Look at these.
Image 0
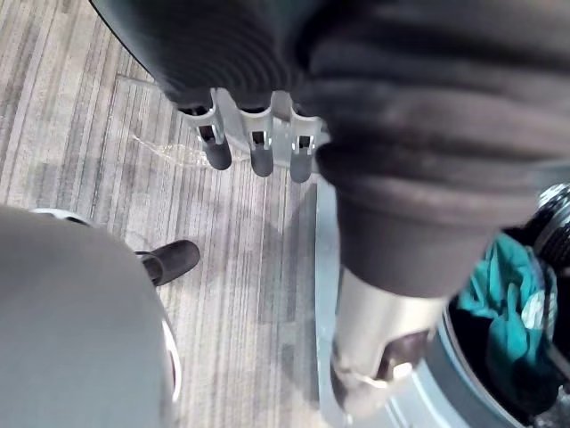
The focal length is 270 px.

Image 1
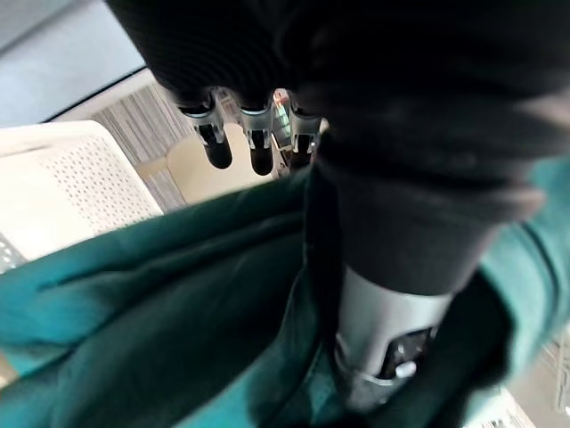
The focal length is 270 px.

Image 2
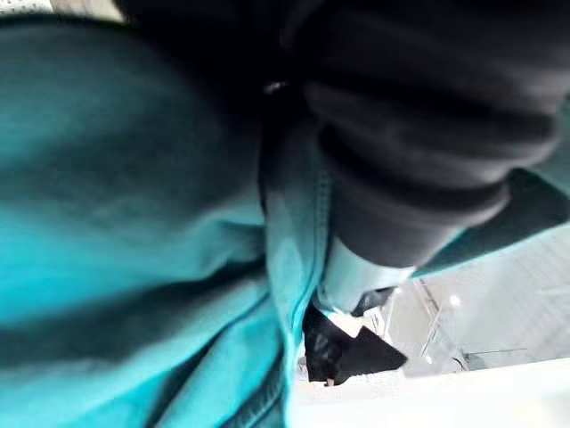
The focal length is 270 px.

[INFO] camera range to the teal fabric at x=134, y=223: 8 cm.
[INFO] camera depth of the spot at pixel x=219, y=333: 10 cm.
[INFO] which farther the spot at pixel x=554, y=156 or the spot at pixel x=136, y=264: The spot at pixel x=554, y=156.
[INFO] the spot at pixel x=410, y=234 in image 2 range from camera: 6 cm.
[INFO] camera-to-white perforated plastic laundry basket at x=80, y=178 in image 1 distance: 41 cm.
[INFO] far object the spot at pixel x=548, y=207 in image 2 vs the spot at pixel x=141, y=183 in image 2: The spot at pixel x=548, y=207 in image 2.
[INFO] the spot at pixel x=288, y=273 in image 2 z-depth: 9 cm.
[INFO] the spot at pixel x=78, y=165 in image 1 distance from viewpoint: 39 cm.
